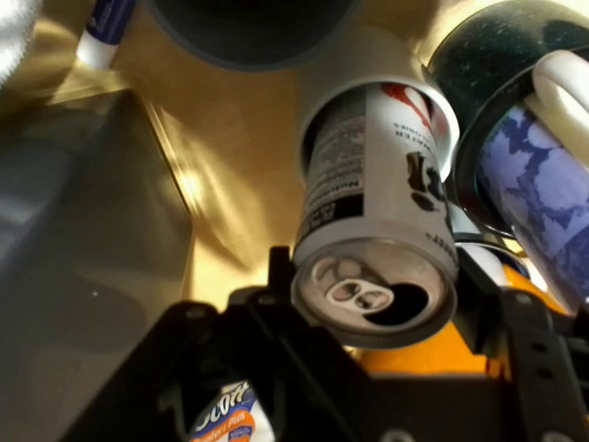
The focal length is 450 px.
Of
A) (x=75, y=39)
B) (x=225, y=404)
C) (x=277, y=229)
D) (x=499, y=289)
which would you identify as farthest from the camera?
(x=225, y=404)

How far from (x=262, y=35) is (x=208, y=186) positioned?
0.149 metres

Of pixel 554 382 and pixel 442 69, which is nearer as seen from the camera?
pixel 554 382

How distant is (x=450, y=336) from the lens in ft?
0.770

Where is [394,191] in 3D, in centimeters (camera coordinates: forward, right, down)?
(15.4, 3.4, -1.0)

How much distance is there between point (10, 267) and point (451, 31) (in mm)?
257

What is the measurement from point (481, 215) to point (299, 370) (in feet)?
0.644

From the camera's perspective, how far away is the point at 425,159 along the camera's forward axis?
6.86 inches

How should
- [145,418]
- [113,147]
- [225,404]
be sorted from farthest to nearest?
[225,404], [113,147], [145,418]

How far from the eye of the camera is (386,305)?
152 millimetres

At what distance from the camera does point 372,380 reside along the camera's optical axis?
8.6 cm

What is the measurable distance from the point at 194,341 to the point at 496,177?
7.02 inches

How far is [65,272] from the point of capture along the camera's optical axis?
0.578 ft

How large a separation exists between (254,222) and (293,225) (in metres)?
0.031

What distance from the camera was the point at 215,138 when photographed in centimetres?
30.7

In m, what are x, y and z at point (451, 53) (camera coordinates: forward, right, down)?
(0.262, 0.090, -0.096)

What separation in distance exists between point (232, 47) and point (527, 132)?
139 mm

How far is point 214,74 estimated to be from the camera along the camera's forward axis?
27.9 cm

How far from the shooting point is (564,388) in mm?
84

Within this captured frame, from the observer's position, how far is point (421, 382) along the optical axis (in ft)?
0.313

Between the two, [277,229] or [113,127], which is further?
[277,229]

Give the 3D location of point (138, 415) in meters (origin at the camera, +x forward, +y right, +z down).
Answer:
(0.082, -0.029, 0.036)

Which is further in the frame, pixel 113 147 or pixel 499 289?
pixel 113 147
